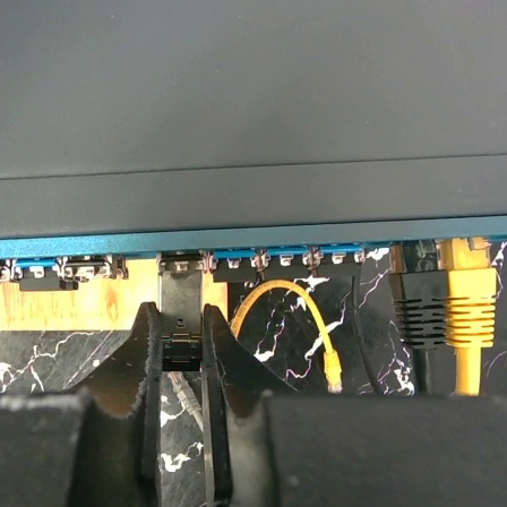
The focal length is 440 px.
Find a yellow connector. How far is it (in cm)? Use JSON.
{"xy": [465, 259], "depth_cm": 12.5}
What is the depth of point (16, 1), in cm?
12.1
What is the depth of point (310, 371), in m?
0.430
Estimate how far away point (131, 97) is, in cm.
11.8
